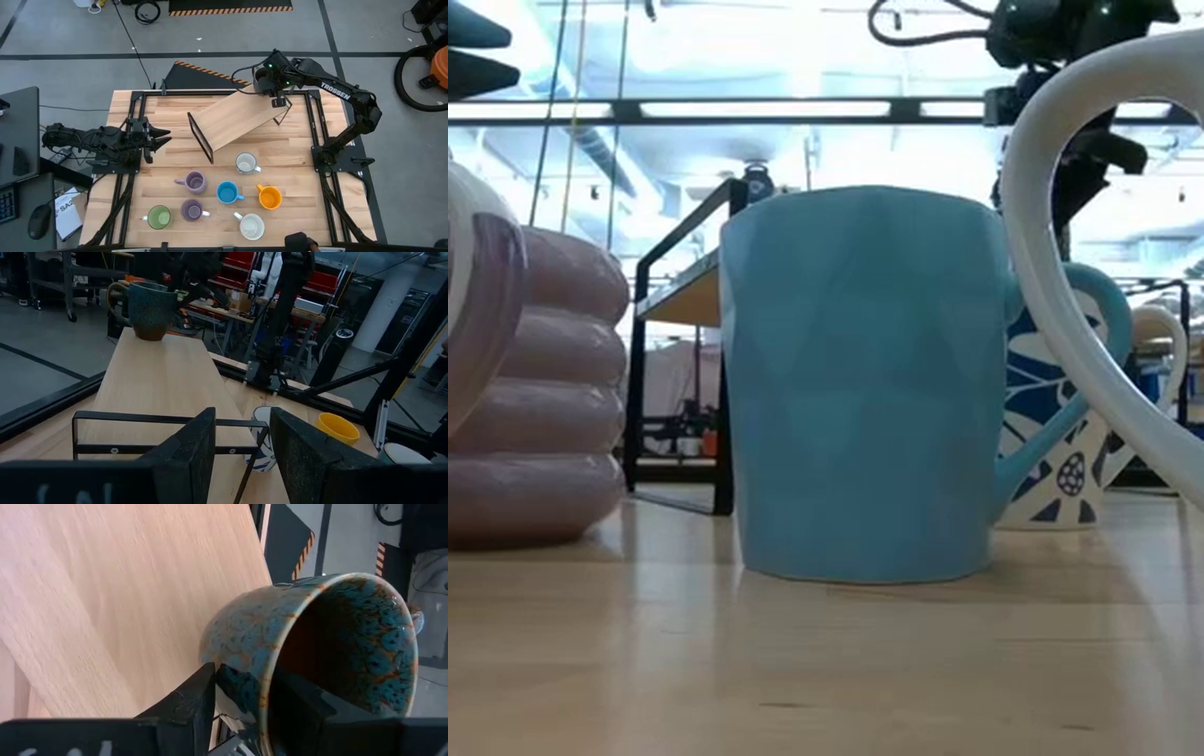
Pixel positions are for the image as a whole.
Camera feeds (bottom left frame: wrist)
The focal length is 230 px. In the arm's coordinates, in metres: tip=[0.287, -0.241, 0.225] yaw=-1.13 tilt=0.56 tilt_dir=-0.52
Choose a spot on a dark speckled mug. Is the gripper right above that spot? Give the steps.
Dark speckled mug: at (309, 654)
Where the gripper would land: (187, 649)
Offset right in the picture ≈ 0.057 m
Offset up in the picture ≈ 0.002 m
Picture right, in the arm's axes = (cos(yaw), sin(yaw)) = (cos(-1.13), sin(-1.13)) = (0.427, -0.904)
Picture up, in the arm's axes = (-sin(yaw), cos(yaw)) = (0.904, 0.427)
Move = offset right × picture right + offset up × picture up = 0.057 × (0.427, -0.904) + 0.002 × (0.904, 0.427) = (0.026, -0.051) m
Goal = tip + move = (0.287, -0.241) + (0.026, -0.051) = (0.313, -0.292) m
Length of the move = √(0.026² + (-0.051)²) = 0.057 m
Lined up (within 0.02 m)? 0.057 ≥ 0.02, so no
